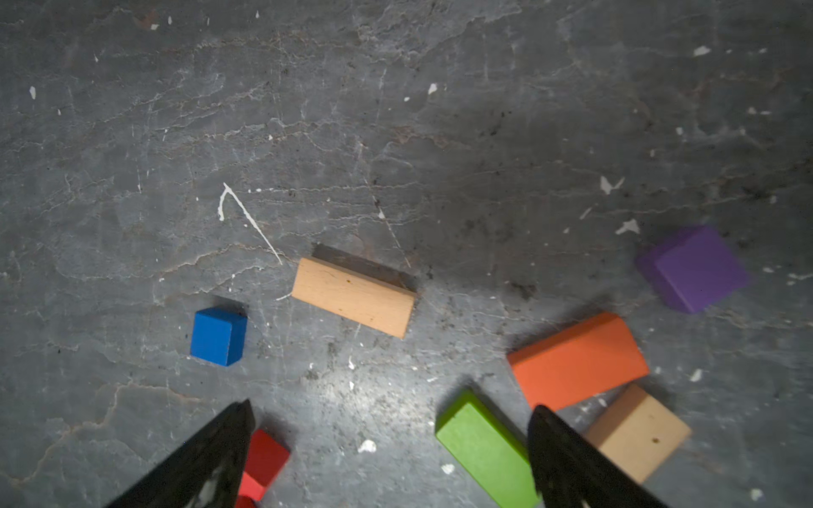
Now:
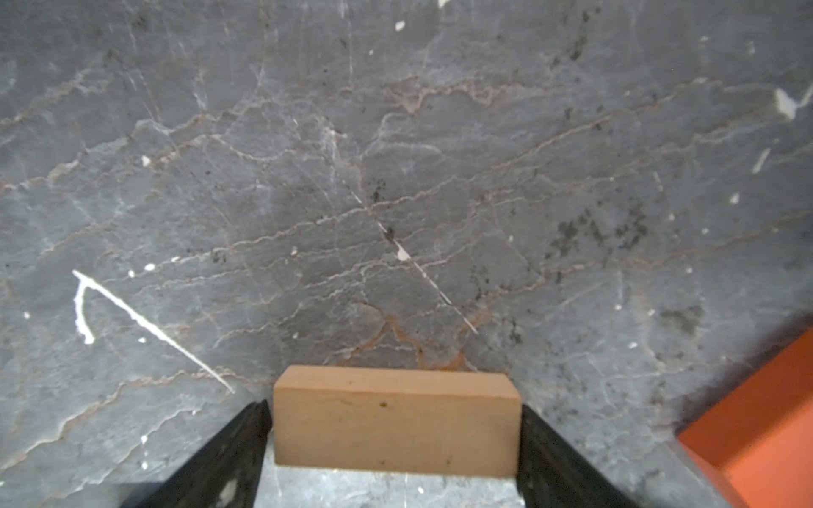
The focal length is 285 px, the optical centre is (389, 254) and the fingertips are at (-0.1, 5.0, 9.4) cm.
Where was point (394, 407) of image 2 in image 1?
[353, 284]
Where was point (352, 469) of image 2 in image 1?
[327, 310]
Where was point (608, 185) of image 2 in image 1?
[496, 206]
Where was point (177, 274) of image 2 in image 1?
[270, 196]
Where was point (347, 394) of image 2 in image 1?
[333, 271]
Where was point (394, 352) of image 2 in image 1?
[365, 265]
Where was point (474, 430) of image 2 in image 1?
[387, 306]
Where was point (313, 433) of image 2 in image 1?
[312, 285]
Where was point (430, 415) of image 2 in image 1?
[371, 292]
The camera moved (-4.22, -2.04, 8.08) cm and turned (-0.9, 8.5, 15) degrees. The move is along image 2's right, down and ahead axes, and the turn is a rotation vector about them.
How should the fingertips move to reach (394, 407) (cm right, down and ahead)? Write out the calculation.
In image 1: (353, 284)
Lens distortion: small
Without the rotation = (353, 284) rotated by (0.9, -8.5, -15) degrees = (318, 294)
Disparity in y = 294 - 407 = -113 px
Pixels from centre = 294 - 254 = 40 px
Depth = (focal length * move down - pixels from centre * move ahead) / disparity = (285 * (-2.04) - 40 * 8.08) / (-113) = (-581.4 - 323.2) / (-113) = -904.6 / (-113) = 8.0 cm
Right of the camera ≈ 0.1 cm
Down from the camera ≈ 4.0 cm
Offset = (right, down, depth) - fingertips = (0.1, 4.0, 8.0) - (-0.1, 5.0, 9.4) = (0.2, -1.0, -1.4) cm
If I closed now, would that point be between the fingertips? maybe
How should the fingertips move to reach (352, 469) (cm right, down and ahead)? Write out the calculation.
In image 1: (327, 310)
Lens distortion: small
Without the rotation = (327, 310) rotated by (0.9, -8.5, -15) degrees = (299, 328)
Disparity in y = 328 - 469 = -141 px
Pixels from centre = 328 - 254 = 74 px
Depth = (focal length * move down - pixels from centre * move ahead) / disparity = (285 * (-2.04) - 74 * 8.08) / (-141) = (-581.4 - 597.92) / (-141) = -1179.32 / (-141) = 8.4 cm
Right of the camera ≈ -1.1 cm
Down from the camera ≈ 5.9 cm
Offset = (right, down, depth) - fingertips = (-1.1, 5.9, 8.4) - (-0.1, 5.0, 9.4) = (-1.0, 0.9, -1.0) cm
If I closed now, would that point be between the fingertips? yes
